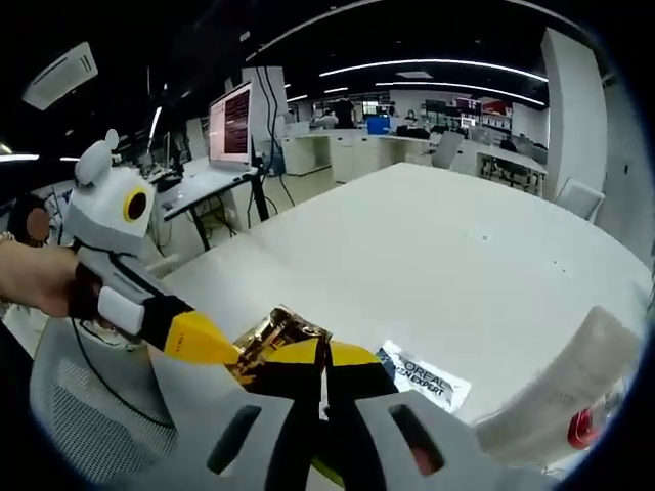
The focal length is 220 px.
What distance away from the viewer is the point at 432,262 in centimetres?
34.9

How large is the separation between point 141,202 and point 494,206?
798 millimetres

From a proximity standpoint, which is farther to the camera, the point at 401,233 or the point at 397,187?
the point at 397,187

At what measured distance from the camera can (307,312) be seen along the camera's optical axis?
29.0cm

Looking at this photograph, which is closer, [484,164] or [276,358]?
[276,358]

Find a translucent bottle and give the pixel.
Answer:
[558, 394]

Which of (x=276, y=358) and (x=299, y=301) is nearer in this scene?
(x=276, y=358)

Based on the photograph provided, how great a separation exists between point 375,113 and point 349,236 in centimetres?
573.5

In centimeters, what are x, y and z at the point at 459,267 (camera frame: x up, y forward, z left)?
(-3.7, 32.6, -23.5)

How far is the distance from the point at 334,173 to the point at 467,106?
3734mm

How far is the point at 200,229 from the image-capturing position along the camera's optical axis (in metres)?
1.419

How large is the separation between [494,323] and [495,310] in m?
0.027

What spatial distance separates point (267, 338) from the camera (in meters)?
0.131

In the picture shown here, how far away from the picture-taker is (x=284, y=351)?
9.3 centimetres

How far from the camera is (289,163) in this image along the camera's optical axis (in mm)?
3590

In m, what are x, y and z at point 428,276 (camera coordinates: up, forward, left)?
(-0.049, 0.321, -0.168)

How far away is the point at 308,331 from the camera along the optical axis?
132mm

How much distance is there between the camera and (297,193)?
2.909 m
